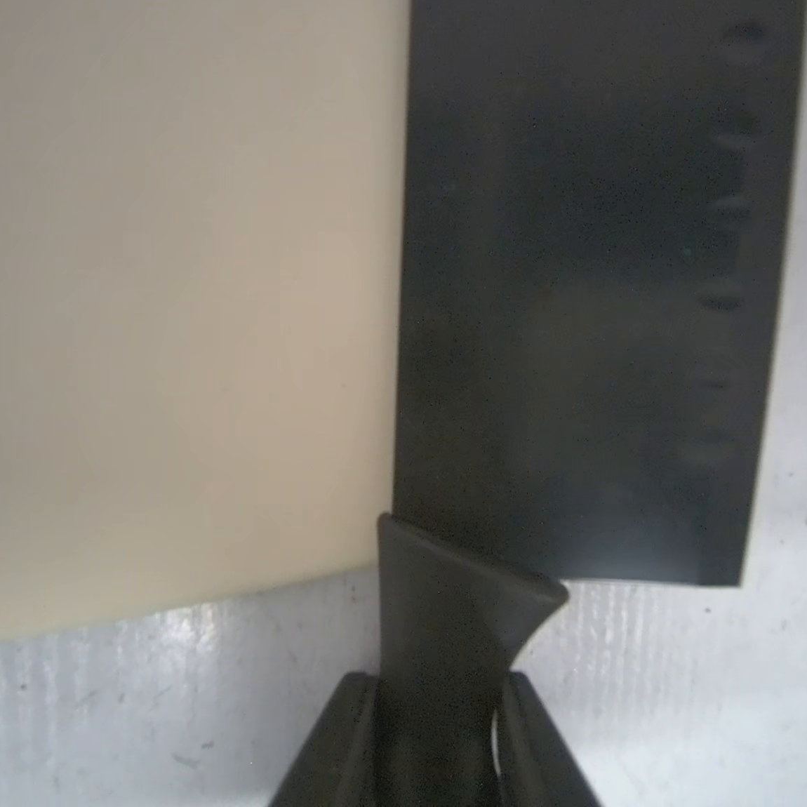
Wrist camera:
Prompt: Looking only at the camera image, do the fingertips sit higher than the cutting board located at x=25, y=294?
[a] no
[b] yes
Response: [a]

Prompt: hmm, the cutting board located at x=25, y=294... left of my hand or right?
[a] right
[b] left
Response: [b]

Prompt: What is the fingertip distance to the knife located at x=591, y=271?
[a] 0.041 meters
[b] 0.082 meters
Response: [b]

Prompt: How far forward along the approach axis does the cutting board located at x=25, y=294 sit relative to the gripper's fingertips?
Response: 0.014 meters

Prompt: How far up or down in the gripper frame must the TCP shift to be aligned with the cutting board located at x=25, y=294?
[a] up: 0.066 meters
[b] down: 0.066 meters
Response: [a]

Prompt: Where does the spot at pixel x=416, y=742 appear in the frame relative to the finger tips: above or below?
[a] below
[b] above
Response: [a]

